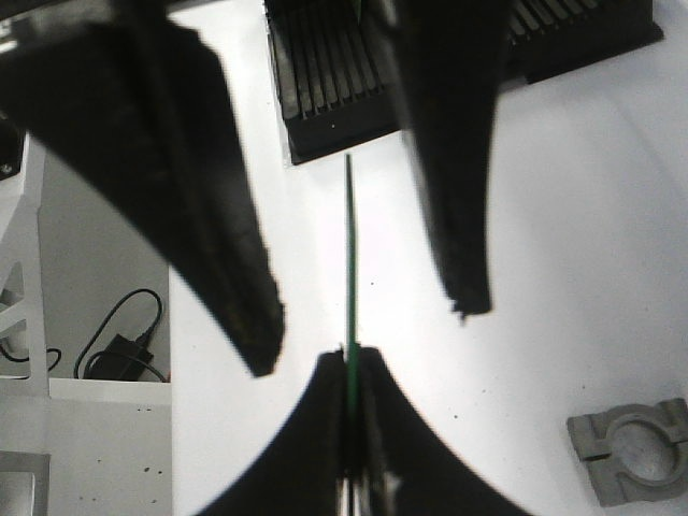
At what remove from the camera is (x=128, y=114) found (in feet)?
0.25

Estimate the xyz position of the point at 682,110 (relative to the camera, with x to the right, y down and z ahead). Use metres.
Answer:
(0.209, -0.083, 0.327)

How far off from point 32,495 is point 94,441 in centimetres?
9.4

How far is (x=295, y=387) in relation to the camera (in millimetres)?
307

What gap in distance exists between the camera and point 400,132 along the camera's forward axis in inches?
14.98

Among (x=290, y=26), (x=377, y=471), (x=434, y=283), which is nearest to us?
(x=377, y=471)

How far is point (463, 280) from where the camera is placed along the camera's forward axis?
0.327ft

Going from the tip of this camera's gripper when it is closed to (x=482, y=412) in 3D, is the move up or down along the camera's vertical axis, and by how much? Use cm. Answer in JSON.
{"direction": "down", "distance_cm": 5.3}

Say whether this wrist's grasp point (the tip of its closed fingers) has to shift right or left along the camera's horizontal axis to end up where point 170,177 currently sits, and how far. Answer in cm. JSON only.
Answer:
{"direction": "left", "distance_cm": 2.9}

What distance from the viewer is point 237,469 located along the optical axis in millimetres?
292

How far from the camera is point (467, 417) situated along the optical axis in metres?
0.27

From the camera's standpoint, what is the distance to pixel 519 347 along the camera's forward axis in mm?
283

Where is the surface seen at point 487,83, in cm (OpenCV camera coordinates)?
(2.3, -2.5, 8.2)

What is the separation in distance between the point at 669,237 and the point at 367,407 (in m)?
0.27

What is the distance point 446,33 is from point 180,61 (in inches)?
1.61

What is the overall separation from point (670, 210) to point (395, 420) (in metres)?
0.28

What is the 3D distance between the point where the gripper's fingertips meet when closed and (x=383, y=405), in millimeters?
30

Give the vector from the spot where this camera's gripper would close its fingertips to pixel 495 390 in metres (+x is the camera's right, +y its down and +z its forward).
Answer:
(0.077, 0.043, 0.159)

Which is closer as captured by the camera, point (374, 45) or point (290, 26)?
point (374, 45)

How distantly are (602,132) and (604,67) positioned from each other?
0.185 ft

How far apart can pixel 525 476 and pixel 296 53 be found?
0.33 meters

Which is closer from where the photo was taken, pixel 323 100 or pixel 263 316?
pixel 263 316

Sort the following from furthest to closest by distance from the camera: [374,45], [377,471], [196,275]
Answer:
[374,45]
[196,275]
[377,471]

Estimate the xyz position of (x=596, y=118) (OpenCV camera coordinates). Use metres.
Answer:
(0.163, -0.081, 0.341)

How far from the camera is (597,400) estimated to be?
0.855 ft

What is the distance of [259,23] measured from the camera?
1.615 feet
